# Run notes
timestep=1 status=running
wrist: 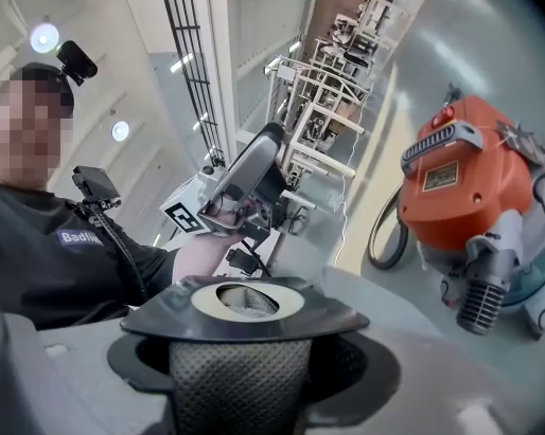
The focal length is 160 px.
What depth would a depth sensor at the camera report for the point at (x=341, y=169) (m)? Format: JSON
{"estimate_m": 1.59}
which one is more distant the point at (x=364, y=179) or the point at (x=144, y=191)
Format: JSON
{"estimate": "point at (x=144, y=191)"}
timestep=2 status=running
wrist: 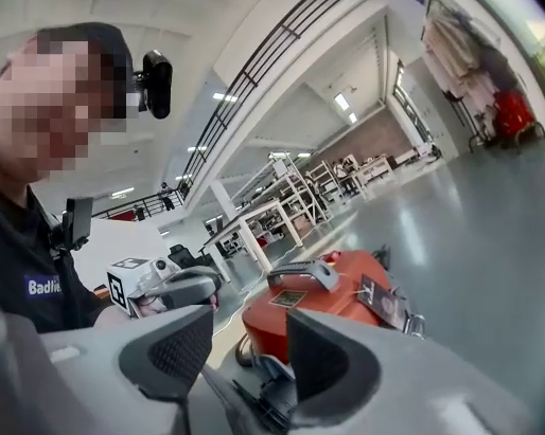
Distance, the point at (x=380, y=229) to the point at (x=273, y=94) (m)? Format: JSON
{"estimate_m": 2.88}
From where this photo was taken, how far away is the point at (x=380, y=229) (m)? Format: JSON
{"estimate_m": 1.35}
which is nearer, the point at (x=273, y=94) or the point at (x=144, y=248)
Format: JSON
{"estimate": "point at (x=273, y=94)"}
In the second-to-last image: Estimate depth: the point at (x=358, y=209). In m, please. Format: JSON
{"estimate_m": 1.28}
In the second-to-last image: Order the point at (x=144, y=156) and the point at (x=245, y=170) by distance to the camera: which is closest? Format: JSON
{"estimate": "point at (x=245, y=170)"}
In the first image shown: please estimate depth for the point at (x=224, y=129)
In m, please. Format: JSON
{"estimate_m": 3.94}
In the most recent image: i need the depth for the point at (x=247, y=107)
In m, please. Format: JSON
{"estimate_m": 2.94}
